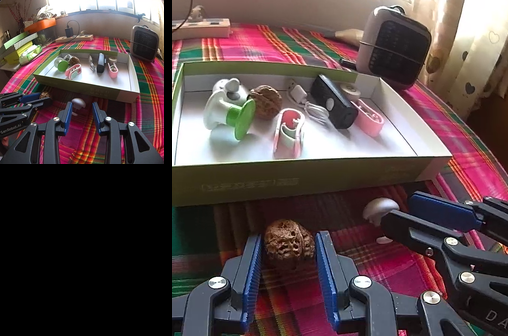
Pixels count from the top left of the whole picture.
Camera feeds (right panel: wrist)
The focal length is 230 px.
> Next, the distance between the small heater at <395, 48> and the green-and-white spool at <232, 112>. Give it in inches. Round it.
11
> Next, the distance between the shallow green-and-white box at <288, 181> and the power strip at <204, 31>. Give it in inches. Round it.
14
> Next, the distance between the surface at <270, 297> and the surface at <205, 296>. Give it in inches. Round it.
2
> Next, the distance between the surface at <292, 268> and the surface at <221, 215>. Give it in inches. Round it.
2
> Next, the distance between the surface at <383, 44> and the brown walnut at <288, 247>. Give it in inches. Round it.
13
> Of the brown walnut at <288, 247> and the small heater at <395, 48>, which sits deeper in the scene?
small heater
